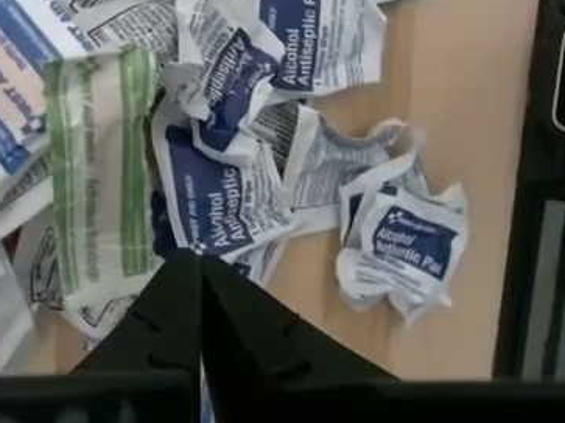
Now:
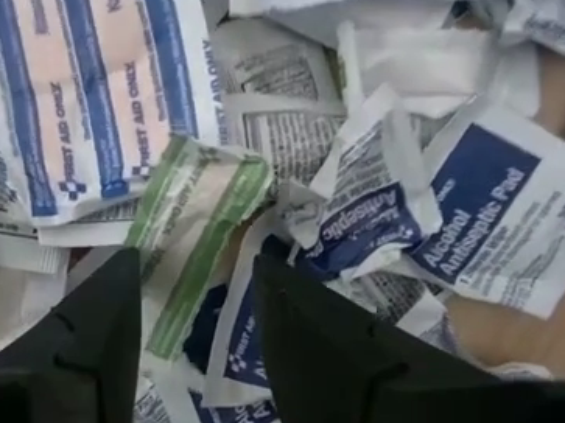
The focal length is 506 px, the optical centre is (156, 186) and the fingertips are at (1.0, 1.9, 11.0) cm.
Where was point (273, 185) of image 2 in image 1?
[158, 67]
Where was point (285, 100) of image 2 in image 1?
[114, 3]
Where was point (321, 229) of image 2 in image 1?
[206, 97]
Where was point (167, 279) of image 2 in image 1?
[111, 205]
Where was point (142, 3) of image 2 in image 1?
out of view
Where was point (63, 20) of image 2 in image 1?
out of view
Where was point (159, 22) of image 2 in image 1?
out of view
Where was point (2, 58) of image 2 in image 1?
out of view
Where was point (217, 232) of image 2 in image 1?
[134, 132]
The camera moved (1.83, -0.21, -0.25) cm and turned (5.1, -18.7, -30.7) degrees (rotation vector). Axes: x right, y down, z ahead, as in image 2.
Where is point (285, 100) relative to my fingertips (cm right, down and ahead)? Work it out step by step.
Same point in image 1: (114, 3)
Lens distortion: small
Corrected for the turn = (114, 3) rotated by (-5.1, 18.7, 30.7) degrees = (365, 91)
Parallax in x = 365 − 285 = 80 px
Pixels from centre = 365 − 156 = 209 px
Depth = (focal length × move right − pixels from centre × move ahead) ÷ parallax = (506 × 1.83 − 209 × (-0.25)) ÷ 80 = (925.98 − (-52.25)) ÷ 80 = 978.23 ÷ 80 = 12.2 cm
Right of the camera = (x − centre x) × depth ÷ focal length = (285 − 156) × 12.2 ÷ 506 = 3.1 cm
Down from the camera = (y − centre y) × depth ÷ focal length = (100 − 186) × 12.2 ÷ 506 = -2.1 cm
Offset = (right, down, depth) − fingertips = (3.1, -2.1, 12.2) − (1.0, 1.9, 11.0) = (2.1, -4.0, 1.2) cm
Would closing now pinch that exact spot? no
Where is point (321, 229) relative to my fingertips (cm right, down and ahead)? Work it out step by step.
Same point in image 1: (206, 97)
Lens distortion: small
Corrected for the turn = (206, 97) rotated by (-5.1, 18.7, 30.7) degrees = (407, 222)
Parallax in x = 407 − 321 = 86 px
Pixels from centre = 407 − 156 = 251 px
Depth = (focal length × move right − pixels from centre × move ahead) ÷ parallax = (506 × 1.83 − 251 × (-0.25)) ÷ 86 = (925.98 − (-62.75)) ÷ 86 = 988.73 ÷ 86 = 11.5 cm
Right of the camera = (x − centre x) × depth ÷ focal length = (321 − 156) × 11.5 ÷ 506 = 3.8 cm
Down from the camera = (y − centre y) × depth ÷ focal length = (229 − 186) × 11.5 ÷ 506 = 1.0 cm
Offset = (right, down, depth) − fingertips = (3.8, 1.0, 11.5) − (1.0, 1.9, 11.0) = (2.8, -0.9, 0.5) cm
Would closing now pinch that exact spot? maybe
